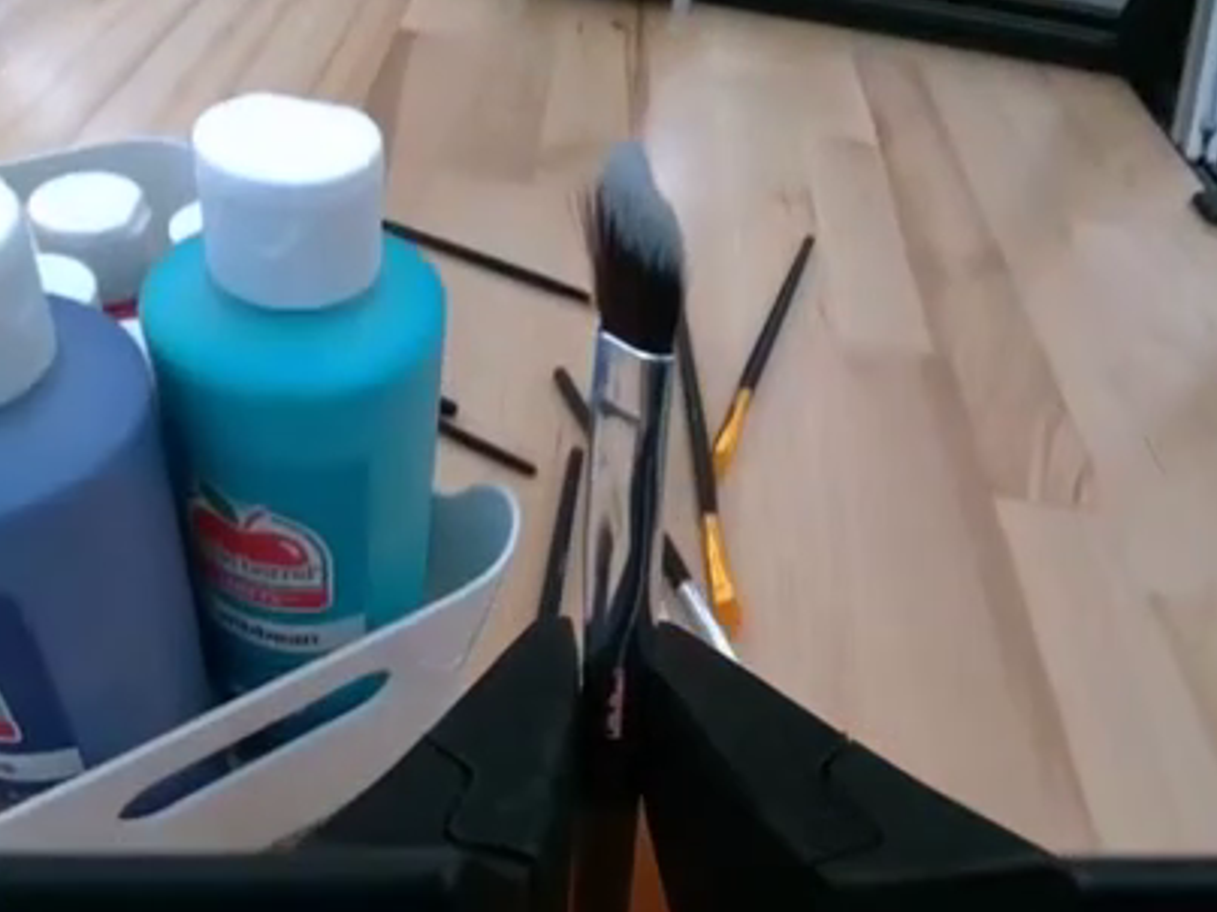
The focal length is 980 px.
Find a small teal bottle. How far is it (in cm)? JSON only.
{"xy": [294, 300], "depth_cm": 14.5}
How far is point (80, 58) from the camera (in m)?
0.492
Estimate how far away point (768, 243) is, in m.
0.452
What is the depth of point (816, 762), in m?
0.070
